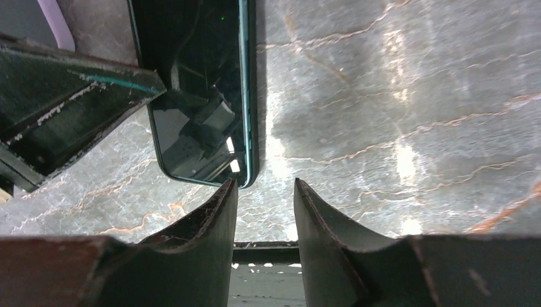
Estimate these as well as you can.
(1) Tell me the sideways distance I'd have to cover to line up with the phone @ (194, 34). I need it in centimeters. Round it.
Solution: Estimate: 4 cm left.
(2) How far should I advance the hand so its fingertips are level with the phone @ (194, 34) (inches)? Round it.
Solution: About 3 in along the axis.
